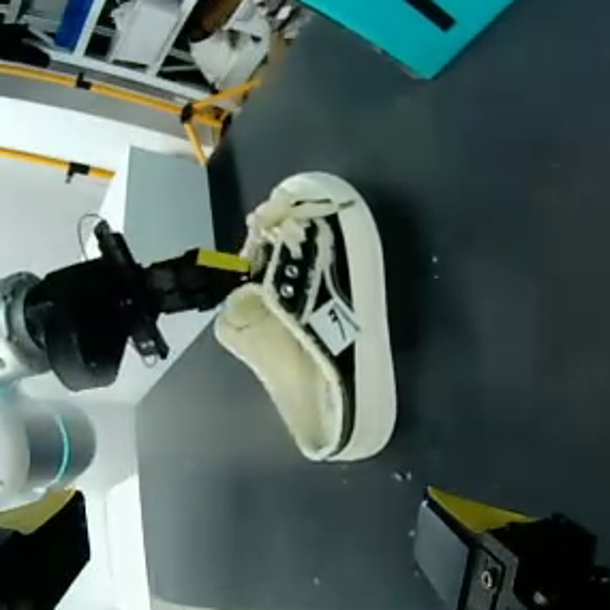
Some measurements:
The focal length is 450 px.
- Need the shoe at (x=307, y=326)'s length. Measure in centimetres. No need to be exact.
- 23 centimetres
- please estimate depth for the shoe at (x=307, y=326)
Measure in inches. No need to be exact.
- 12 inches
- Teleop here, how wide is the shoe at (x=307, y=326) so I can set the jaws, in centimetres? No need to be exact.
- 14 centimetres
